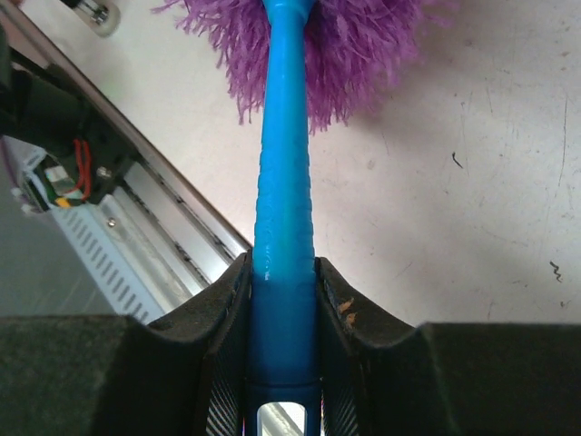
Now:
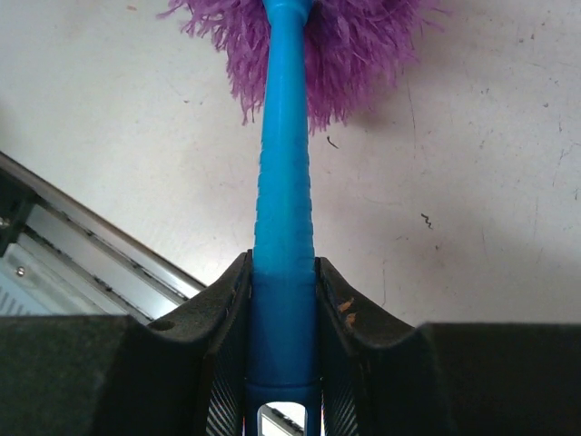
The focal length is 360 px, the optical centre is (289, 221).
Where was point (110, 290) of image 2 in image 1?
[188, 260]
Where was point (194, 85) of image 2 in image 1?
hidden
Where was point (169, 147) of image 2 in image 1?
hidden
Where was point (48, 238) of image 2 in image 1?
[140, 196]
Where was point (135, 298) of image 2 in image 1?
[211, 274]
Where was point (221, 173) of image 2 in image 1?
[323, 168]
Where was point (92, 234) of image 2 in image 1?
[181, 202]
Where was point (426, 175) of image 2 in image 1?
[562, 217]
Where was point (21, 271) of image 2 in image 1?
[112, 222]
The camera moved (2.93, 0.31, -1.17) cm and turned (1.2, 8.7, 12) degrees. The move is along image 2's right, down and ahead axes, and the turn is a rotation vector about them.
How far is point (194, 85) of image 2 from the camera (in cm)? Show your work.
Same point in image 1: hidden, so can't triangulate
Depth by eye ≈ 29.2 cm
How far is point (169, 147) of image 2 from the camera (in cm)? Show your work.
Same point in image 1: hidden, so can't triangulate
Depth by eye ≈ 29.3 cm
